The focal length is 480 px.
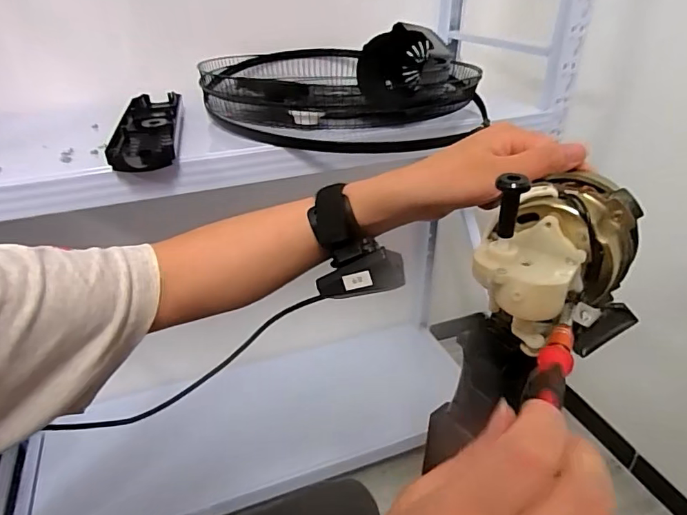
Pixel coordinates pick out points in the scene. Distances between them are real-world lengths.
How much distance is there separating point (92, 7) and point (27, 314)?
874 mm

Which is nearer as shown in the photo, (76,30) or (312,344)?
(76,30)

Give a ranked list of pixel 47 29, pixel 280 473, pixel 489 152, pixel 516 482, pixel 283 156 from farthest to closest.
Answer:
1. pixel 280 473
2. pixel 47 29
3. pixel 283 156
4. pixel 489 152
5. pixel 516 482

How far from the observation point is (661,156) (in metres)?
1.20

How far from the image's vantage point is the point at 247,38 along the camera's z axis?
3.487 feet

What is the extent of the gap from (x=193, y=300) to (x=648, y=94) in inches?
50.57

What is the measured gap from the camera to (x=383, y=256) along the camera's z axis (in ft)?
1.25

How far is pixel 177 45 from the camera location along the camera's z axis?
1017 mm

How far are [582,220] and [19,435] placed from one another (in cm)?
43.2

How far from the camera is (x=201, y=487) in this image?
1092 mm

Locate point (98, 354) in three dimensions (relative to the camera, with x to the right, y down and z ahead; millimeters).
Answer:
(-189, 74, 369)

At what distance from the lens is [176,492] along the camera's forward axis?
108.1 centimetres

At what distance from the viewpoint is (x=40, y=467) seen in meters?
1.13

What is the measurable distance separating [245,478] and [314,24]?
1.04 m

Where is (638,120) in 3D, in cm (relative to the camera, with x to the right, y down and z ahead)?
(74.3, -34.8, 123.5)

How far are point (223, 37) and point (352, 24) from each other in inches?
11.49

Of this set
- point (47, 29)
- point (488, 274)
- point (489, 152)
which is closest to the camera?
point (488, 274)

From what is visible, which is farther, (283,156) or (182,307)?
(283,156)

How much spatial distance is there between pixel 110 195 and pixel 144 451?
2.558ft

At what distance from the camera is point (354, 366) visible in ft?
4.73

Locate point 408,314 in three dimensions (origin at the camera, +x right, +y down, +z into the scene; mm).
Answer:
(206, 179, 1550)

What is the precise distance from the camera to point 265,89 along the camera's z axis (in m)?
0.79

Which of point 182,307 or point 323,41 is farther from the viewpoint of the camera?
point 323,41
